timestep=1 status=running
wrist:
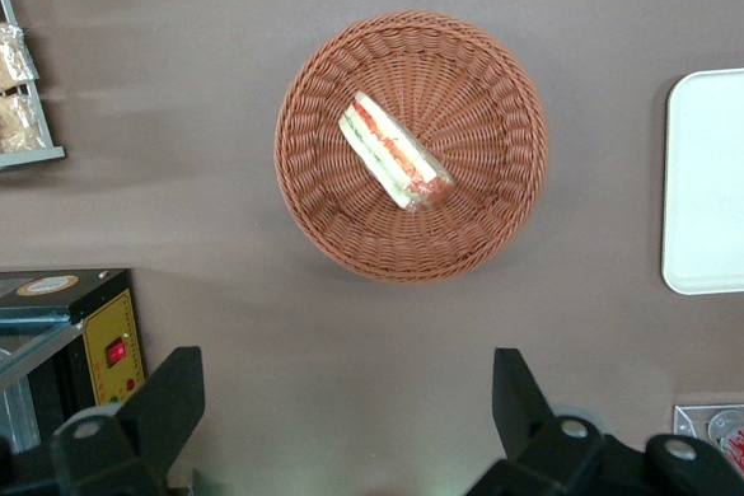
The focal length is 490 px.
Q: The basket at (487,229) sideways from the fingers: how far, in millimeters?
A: Right by 128 mm.
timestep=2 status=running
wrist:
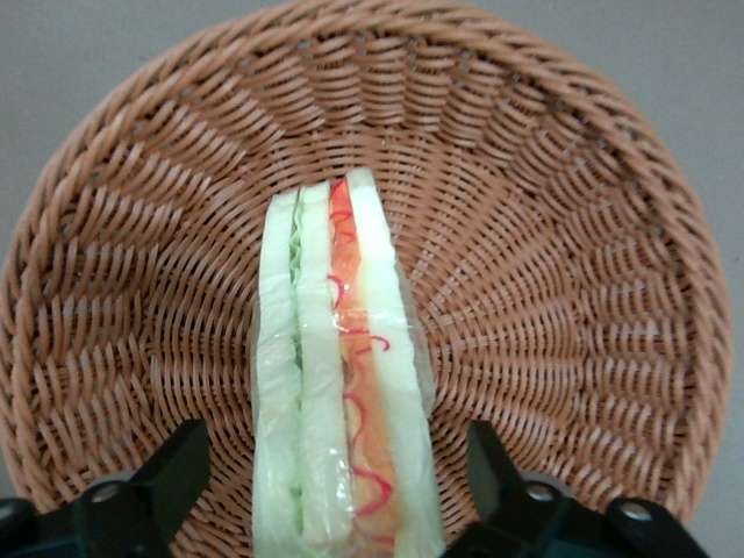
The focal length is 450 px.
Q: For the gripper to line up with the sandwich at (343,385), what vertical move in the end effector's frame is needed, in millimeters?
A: Up by 29 mm.
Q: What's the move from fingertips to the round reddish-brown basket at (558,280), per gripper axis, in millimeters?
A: Right by 103 mm, then up by 44 mm, then forward by 65 mm.
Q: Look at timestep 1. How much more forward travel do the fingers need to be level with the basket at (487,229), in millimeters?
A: About 398 mm.
